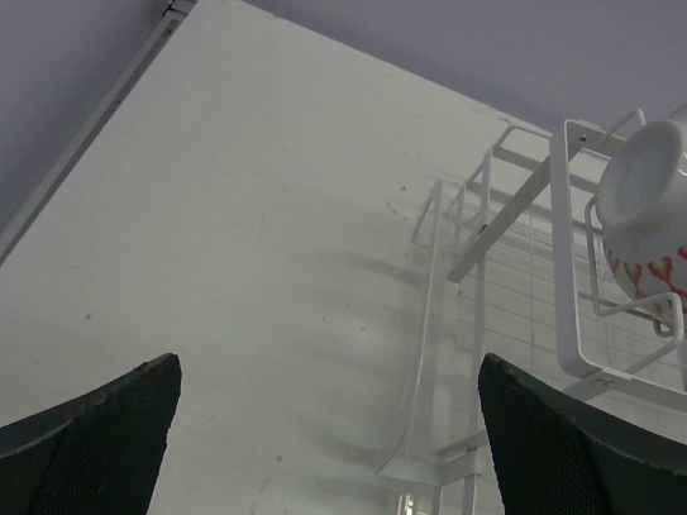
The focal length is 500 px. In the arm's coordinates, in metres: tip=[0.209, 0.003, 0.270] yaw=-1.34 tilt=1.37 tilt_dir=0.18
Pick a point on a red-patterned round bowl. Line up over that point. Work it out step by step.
Red-patterned round bowl: pixel (673, 190)
Going straight down, the gripper lands at: (246, 511)
Offset right in the picture ~ 0.134 m
Offset up in the picture ~ 0.085 m
Picture right, in the arm's axes = (cos(yaw), sin(yaw)) = (cos(-1.34), sin(-1.34)) = (0.229, -0.973)
Picture up, in the arm's axes = (-sin(yaw), cos(yaw)) = (0.973, 0.229)
Move = offset right * picture right + offset up * picture up = 0.134 * (0.229, -0.973) + 0.085 * (0.973, 0.229) = (0.113, -0.111) m
Goal = tip + move = (0.209, 0.003) + (0.113, -0.111) = (0.322, -0.108) m
Length of the move = sqrt(0.113**2 + (-0.111)**2) = 0.158 m
Lined up before the move (within 0.02 m)? 0.158 >= 0.02, so no
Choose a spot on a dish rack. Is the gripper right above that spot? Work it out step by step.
Dish rack: pixel (521, 287)
Going straight down, the gripper lands at: (246, 511)
Offset right in the picture ~ 0.273 m
Offset up in the picture ~ 0.236 m
Picture right, in the arm's axes = (cos(yaw), sin(yaw)) = (cos(-1.34), sin(-1.34)) = (0.229, -0.973)
Picture up, in the arm's axes = (-sin(yaw), cos(yaw)) = (0.973, 0.229)
Move = offset right * picture right + offset up * picture up = 0.273 * (0.229, -0.973) + 0.236 * (0.973, 0.229) = (0.292, -0.212) m
Goal = tip + move = (0.209, 0.003) + (0.292, -0.212) = (0.501, -0.209) m
Length of the move = sqrt(0.292**2 + (-0.212)**2) = 0.361 m
Lined up (within 0.02 m)? 0.361 >= 0.02, so no
